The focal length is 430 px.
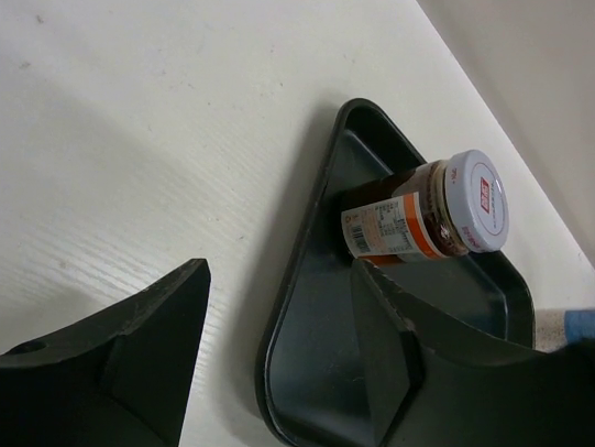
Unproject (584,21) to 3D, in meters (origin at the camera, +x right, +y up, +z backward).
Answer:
(0.319, 0.224, -0.474)

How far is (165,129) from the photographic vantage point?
0.725ft

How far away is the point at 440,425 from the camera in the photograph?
0.06 metres

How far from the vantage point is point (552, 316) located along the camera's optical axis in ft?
1.64

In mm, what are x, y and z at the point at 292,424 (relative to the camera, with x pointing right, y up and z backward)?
(-3, -110, -234)

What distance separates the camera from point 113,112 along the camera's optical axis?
20.3cm

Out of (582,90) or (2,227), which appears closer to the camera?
(2,227)

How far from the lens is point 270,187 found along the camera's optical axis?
26.5cm

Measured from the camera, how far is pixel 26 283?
0.539 feet

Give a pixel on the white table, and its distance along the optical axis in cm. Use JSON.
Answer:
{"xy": [146, 116], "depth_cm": 21.5}

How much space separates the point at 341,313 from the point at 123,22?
0.701ft

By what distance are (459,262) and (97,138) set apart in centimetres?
34.7

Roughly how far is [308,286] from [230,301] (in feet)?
0.20

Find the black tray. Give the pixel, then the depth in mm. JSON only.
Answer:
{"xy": [317, 380], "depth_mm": 261}

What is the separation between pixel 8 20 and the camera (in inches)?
6.98

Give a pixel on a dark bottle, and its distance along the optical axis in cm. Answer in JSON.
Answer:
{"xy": [421, 215], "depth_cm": 25.2}

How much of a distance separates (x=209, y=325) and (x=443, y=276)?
252 mm

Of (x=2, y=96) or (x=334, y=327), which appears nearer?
(x=2, y=96)

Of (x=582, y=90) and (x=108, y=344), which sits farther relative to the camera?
(x=582, y=90)

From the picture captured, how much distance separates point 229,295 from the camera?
0.751ft
